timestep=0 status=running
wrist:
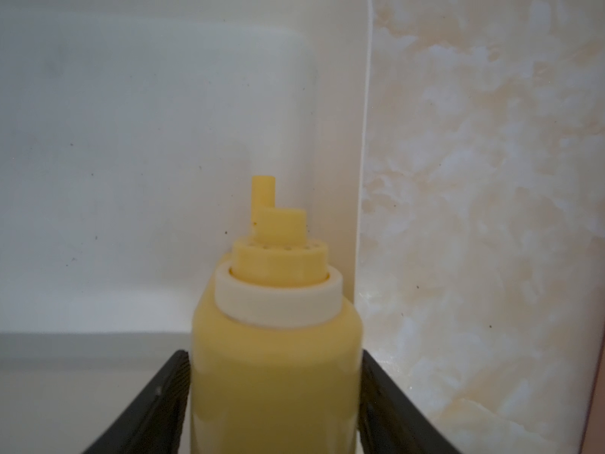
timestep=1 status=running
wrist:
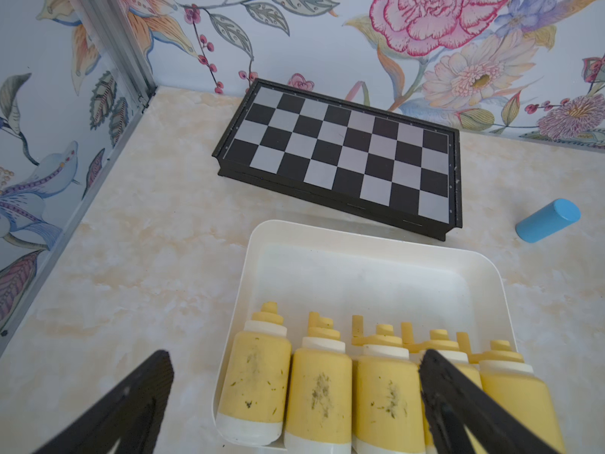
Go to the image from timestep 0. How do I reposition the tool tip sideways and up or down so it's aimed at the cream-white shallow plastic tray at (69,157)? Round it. left 10 centimeters, up 6 centimeters
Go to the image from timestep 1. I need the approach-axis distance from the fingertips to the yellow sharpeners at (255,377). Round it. 5 centimeters
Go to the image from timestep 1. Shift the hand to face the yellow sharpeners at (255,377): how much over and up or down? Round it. left 3 centimeters, down 8 centimeters
